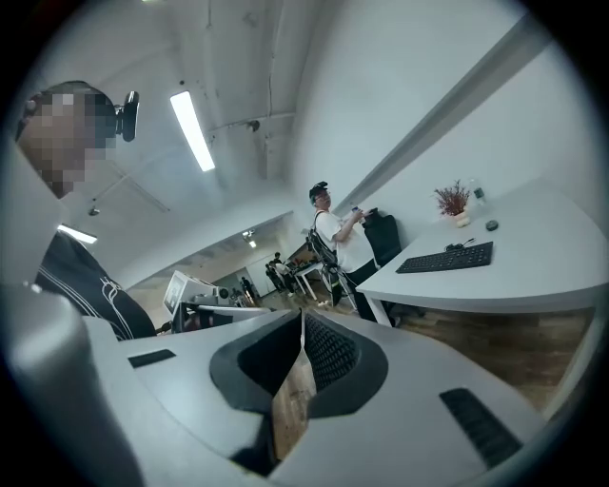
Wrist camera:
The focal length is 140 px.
<question>Distance from camera to the spot at pixel 280,141 minus distance to the spot at pixel 366,146: what is it? (Unit: meters) Leave out the unit.</question>
<answer>1.12</answer>
<question>does the spot at pixel 418,311 sit closer to the lens than the spot at pixel 299,170 does</question>
<answer>Yes</answer>
<question>What's the distance from my viewpoint to the spot at pixel 264,192? (Unit: meters) Leave out the unit.</question>
<answer>3.19</answer>
<question>Distance of the spot at pixel 399,193 from the lens? (Unit: meters) Leave out the unit.</question>
<answer>1.25</answer>
<question>Tell me the distance from the viewpoint to the spot at pixel 289,234. (Unit: meters) Leave out the unit.</question>
<answer>4.29</answer>
<question>Using depth, how far is the spot at pixel 366,146 from the spot at pixel 299,170? (Unit: meters) Leave out the unit.</question>
<answer>1.63</answer>
<question>How far is the spot at pixel 399,193 from the spot at pixel 264,192? (Unit: meters) Leave out the unit.</question>
<answer>2.78</answer>
